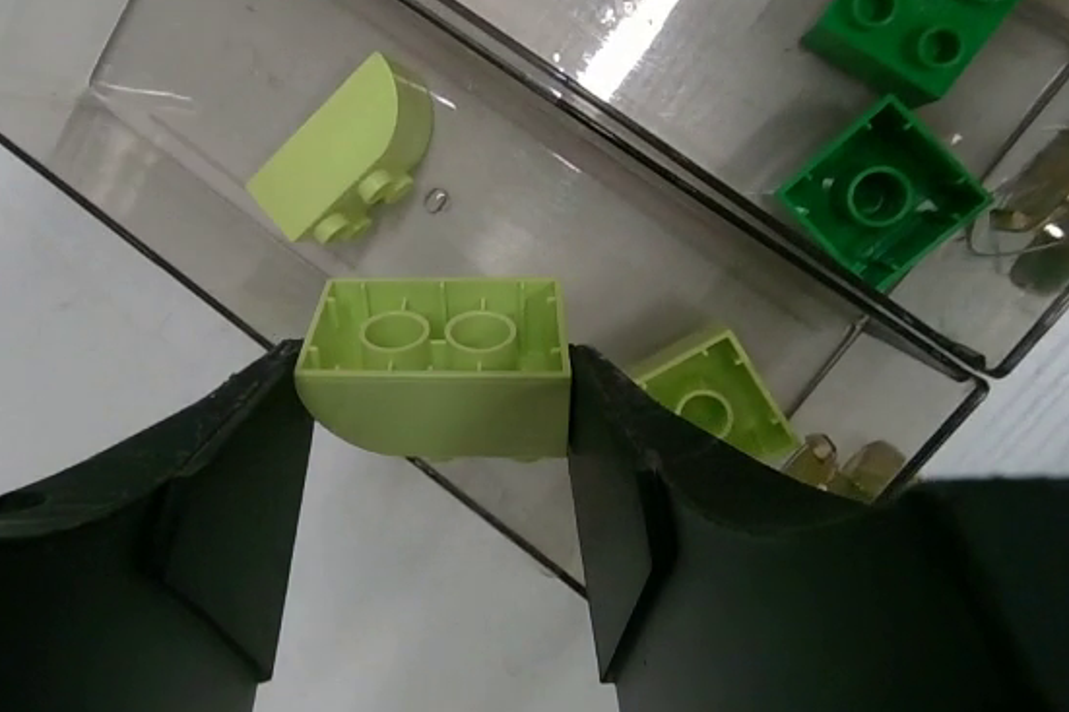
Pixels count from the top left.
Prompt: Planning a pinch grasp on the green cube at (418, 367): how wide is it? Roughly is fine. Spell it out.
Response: Five centimetres.

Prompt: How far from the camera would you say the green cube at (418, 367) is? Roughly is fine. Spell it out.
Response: Fourteen centimetres.

